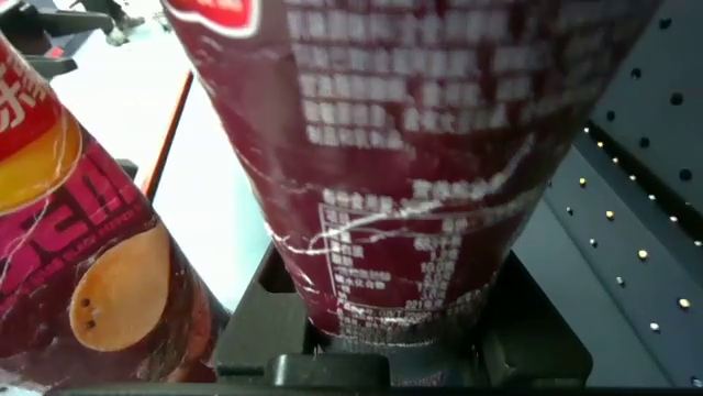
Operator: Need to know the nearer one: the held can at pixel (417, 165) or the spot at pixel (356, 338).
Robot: held can at pixel (417, 165)
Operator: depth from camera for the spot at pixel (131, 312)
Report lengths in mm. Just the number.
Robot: 132
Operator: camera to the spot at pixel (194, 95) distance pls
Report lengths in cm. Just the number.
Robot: 40.0
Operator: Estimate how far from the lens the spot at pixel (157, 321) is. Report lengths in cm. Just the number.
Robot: 14.3
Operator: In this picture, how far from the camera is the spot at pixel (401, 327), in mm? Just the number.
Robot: 70
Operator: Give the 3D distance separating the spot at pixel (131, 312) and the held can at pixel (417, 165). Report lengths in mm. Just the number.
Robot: 135
